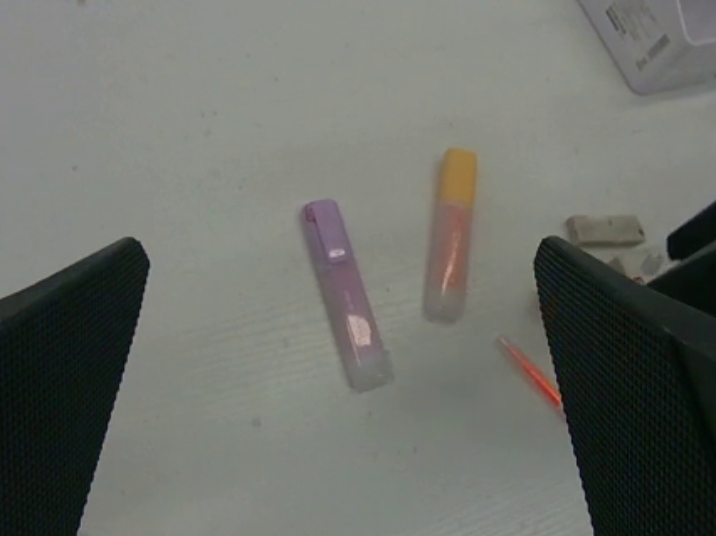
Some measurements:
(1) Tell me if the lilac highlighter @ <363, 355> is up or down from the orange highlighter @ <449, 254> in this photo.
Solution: down
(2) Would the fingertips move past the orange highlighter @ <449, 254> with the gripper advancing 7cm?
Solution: no
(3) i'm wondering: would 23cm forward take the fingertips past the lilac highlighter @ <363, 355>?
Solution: yes
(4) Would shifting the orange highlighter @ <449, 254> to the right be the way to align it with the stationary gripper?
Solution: no
